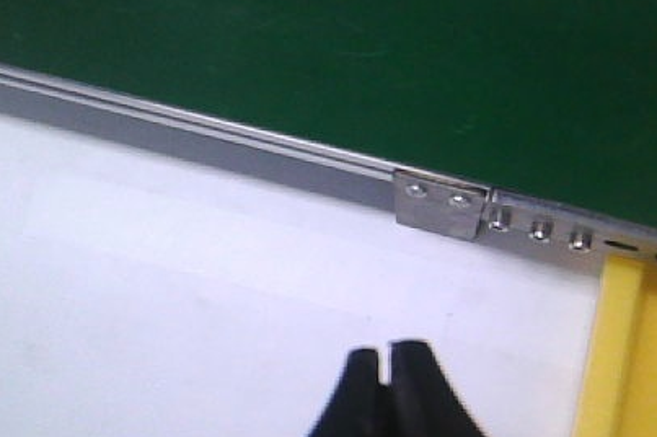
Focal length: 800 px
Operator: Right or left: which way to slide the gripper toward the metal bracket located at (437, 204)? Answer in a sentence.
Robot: The metal bracket located at (437, 204) is positioned to the gripper's right.
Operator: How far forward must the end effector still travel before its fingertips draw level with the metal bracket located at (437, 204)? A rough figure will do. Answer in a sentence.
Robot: Along the gripper's pointing direction, the metal bracket located at (437, 204) lies ahead of the fingertips by 7in.
